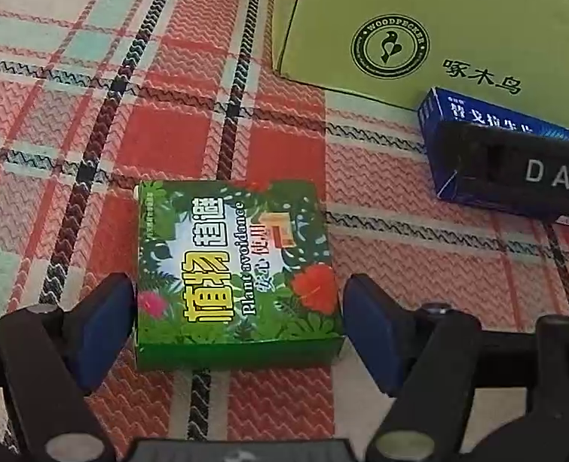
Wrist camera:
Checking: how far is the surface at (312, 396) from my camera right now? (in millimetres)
Around 171 millimetres.
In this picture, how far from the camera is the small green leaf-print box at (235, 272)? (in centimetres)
Depth: 15.8 centimetres.
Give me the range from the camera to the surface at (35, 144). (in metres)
0.196 metres from the camera.
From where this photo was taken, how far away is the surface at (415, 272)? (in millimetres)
It's about 210 millimetres away.
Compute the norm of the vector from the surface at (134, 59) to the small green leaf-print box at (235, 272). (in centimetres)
They're about 13.2 centimetres apart.
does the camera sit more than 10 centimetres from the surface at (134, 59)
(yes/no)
Yes.
